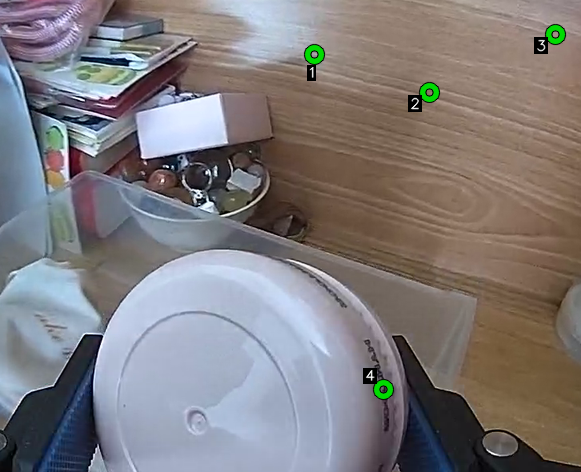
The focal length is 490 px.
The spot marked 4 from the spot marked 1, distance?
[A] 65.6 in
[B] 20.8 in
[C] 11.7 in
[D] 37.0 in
C
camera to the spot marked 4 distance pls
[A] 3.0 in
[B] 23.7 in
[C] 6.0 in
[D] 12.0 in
A
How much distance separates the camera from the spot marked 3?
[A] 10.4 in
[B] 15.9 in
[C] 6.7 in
A
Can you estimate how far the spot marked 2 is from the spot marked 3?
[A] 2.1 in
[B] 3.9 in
B
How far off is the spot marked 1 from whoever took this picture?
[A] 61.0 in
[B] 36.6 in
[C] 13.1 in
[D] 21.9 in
C
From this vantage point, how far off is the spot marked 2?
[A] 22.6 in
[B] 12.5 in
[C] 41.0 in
B
